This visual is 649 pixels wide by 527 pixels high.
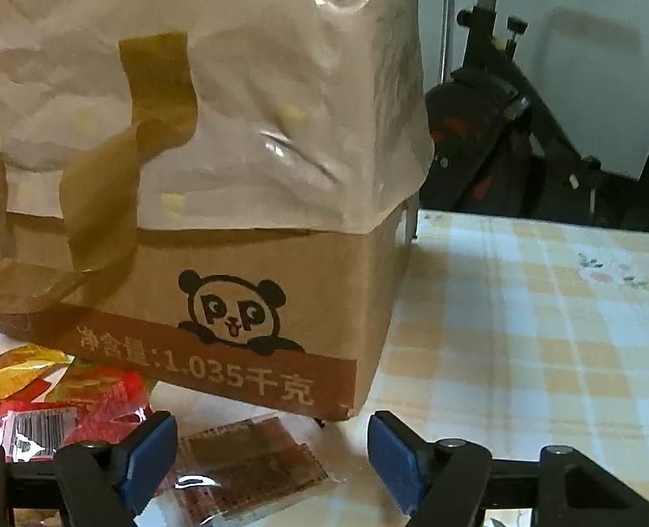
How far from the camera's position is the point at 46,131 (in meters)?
0.179

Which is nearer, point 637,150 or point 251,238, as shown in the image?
point 251,238

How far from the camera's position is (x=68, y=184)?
14.5 cm

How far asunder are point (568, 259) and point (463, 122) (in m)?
1.027

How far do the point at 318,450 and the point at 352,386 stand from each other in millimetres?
29

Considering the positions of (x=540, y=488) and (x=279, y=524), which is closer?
(x=540, y=488)

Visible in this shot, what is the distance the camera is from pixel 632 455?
169 millimetres

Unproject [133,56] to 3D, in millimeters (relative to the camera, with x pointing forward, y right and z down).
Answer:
(154, -65, -75)

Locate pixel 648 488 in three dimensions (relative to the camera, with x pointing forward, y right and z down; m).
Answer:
(0.152, 0.136, 0.086)

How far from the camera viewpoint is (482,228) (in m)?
0.407

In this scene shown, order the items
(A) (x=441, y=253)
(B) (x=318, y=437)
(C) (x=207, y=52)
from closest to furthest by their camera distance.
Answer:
(C) (x=207, y=52) < (B) (x=318, y=437) < (A) (x=441, y=253)

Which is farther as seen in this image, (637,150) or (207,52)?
(637,150)

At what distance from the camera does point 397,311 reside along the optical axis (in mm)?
285

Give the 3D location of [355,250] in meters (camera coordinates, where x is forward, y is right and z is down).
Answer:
(0.167, 0.011, -0.005)

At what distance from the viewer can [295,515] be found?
0.520ft

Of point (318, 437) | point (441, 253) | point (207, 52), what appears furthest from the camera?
point (441, 253)

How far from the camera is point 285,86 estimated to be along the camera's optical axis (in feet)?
0.481

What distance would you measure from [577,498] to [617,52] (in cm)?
138.0

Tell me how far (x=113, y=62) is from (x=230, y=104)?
0.051 metres

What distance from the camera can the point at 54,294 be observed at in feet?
0.598

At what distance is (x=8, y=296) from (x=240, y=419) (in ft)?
0.375

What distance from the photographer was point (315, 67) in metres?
0.141

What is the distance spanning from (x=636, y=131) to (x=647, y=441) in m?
1.209
